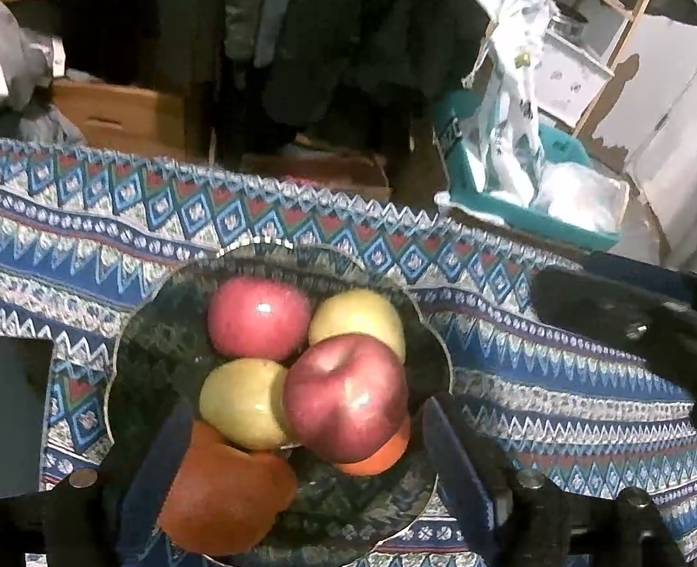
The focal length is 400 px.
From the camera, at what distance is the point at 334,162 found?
0.778 metres

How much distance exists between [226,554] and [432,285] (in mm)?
281

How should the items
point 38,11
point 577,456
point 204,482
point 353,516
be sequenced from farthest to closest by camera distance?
point 38,11, point 577,456, point 353,516, point 204,482

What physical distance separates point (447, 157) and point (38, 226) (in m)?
0.552

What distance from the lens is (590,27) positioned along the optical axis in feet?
2.333

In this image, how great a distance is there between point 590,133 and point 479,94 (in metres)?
1.344

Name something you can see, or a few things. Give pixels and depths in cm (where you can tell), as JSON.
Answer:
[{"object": "black phone", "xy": [8, 412], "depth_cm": 20.7}, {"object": "blue patterned tablecloth", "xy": [47, 244], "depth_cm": 28.5}, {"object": "dark glass bowl", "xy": [151, 328]}, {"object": "big red apple", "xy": [345, 391], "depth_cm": 19.5}]

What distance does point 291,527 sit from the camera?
0.243 meters

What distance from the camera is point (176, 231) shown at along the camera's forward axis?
33.8 cm

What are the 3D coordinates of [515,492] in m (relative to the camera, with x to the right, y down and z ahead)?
(0.036, 0.043, 0.071)

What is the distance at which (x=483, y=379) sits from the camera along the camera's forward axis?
331 millimetres

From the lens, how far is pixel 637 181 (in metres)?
1.575

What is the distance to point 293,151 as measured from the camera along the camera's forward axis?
2.600 ft

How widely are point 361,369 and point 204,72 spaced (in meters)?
0.510

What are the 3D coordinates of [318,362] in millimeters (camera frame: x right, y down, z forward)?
(-16, 43, 217)

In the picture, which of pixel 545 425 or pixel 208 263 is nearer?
pixel 208 263

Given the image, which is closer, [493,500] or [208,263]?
[493,500]

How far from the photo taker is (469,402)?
31.3 centimetres
